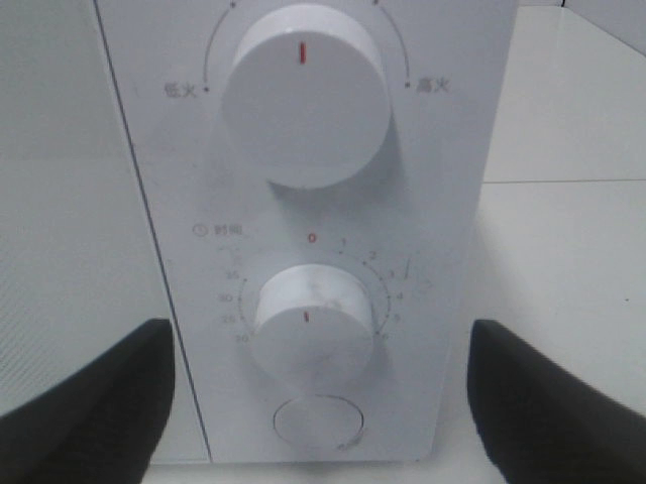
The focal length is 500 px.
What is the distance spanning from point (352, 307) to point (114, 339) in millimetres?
88

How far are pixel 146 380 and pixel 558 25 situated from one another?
925 mm

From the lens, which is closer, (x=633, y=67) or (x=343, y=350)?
(x=343, y=350)

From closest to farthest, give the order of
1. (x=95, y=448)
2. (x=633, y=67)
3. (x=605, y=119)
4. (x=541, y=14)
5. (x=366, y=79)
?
1. (x=95, y=448)
2. (x=366, y=79)
3. (x=605, y=119)
4. (x=633, y=67)
5. (x=541, y=14)

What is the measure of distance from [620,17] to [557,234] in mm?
560

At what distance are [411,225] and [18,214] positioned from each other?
11.5 cm

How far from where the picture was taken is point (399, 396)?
7.72 inches

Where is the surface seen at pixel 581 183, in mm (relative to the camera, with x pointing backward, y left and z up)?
(-433, -221, 33)

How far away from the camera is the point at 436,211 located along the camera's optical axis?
0.15 m

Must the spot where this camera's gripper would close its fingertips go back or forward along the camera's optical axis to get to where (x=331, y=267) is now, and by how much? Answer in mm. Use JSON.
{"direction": "forward", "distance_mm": 35}

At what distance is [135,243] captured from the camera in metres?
0.15

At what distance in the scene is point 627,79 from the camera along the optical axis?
63.3cm

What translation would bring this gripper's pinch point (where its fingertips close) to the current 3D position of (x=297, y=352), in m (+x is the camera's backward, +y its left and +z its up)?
(-0.037, 0.008, -0.009)

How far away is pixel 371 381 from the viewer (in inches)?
7.49

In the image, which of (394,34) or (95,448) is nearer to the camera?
(95,448)

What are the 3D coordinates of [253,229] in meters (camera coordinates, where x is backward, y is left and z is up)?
(-0.150, 0.021, -0.002)

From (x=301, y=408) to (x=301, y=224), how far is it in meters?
0.09

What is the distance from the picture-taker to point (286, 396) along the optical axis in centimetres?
19.5

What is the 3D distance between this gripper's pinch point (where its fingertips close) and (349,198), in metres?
0.05

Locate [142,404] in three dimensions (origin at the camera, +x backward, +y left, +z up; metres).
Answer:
(-0.098, 0.035, -0.035)

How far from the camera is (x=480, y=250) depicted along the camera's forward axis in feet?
1.18

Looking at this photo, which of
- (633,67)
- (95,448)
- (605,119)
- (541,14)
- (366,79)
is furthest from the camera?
(541,14)

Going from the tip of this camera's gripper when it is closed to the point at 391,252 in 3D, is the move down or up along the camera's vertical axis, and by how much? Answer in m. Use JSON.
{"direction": "up", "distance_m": 0.022}

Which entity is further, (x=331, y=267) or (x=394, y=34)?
(x=331, y=267)

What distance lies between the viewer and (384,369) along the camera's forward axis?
186 millimetres

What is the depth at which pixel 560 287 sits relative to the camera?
1.074 ft
